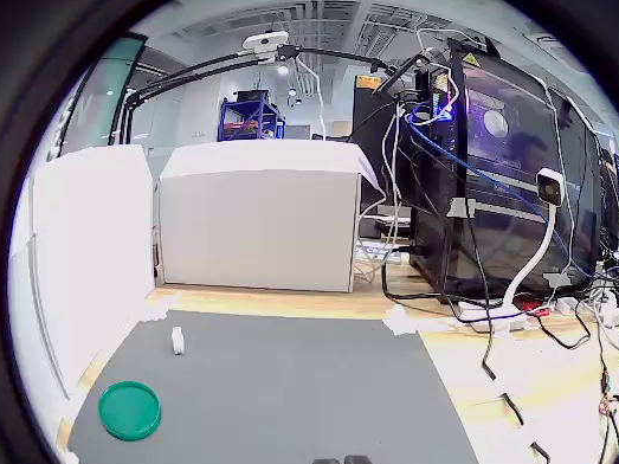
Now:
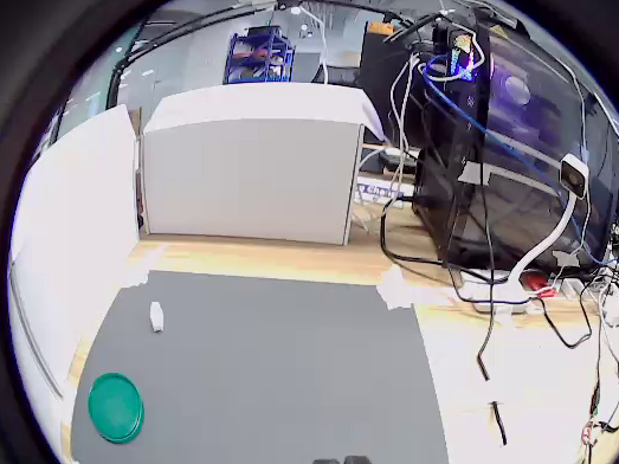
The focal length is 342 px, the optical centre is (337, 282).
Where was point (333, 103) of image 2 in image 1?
[332, 156]
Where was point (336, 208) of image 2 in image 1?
[340, 256]
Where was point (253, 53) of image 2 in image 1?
[244, 124]
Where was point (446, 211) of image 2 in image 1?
[440, 250]
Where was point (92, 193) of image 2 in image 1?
[113, 223]
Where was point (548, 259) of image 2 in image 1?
[539, 281]
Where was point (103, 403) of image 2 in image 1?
[116, 405]
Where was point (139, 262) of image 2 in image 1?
[156, 303]
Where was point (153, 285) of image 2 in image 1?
[171, 320]
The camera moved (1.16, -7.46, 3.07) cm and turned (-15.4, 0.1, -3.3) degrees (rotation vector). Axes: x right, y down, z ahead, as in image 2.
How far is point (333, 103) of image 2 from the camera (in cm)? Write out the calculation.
In image 1: (332, 156)
Lens distortion: too large to triangulate
Depth ≈ 39.2 cm
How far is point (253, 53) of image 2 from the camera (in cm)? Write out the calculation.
In image 1: (244, 124)
Lens distortion: too large to triangulate
Depth ≈ 362.0 cm
